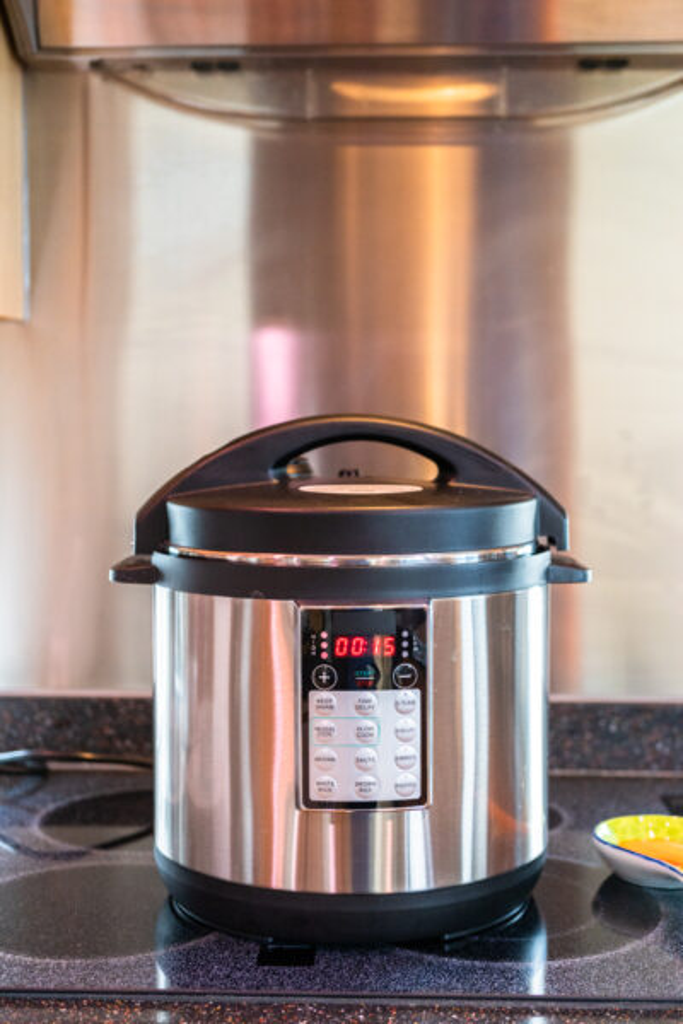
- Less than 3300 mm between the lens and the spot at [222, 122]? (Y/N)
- Y.
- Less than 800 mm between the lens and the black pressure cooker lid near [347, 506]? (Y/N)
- N.
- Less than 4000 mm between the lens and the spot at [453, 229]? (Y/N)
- Y.
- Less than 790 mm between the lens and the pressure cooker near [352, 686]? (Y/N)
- N.
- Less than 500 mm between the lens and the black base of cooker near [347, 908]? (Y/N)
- N.
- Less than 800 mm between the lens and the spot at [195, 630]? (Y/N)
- N.
